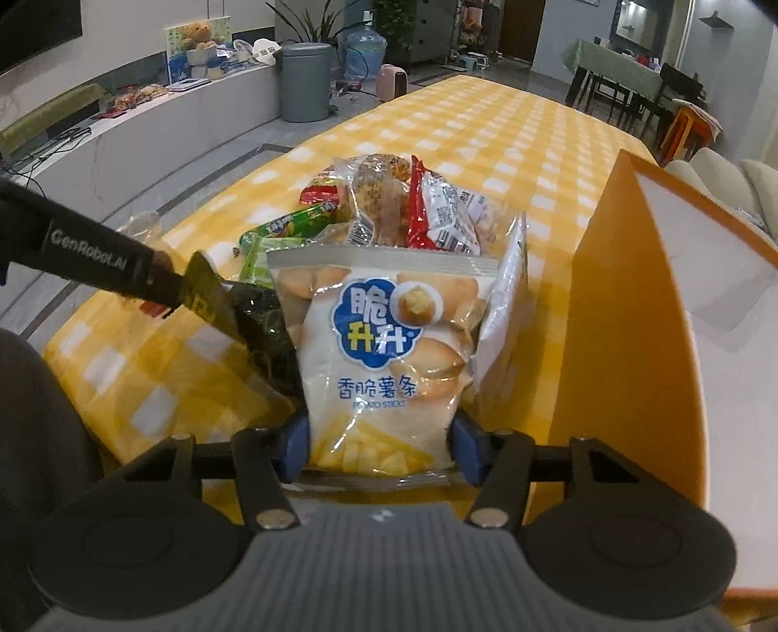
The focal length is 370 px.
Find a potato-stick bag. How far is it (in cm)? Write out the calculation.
Position in the image: (382, 332)
Edge pixels: (369, 475), (383, 247)
Span in the image = sqrt((383 - 369)^2 + (475 - 247)^2) = 228 px
Real span ≈ 8.4 cm
Distance = focal length * real span / span in the image = 370 * 8.4 / 228 = 13.6 cm
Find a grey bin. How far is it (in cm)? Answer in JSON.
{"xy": [306, 62], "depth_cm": 130.8}
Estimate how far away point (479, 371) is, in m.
0.134
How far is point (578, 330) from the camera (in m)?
0.214
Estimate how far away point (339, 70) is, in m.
2.173
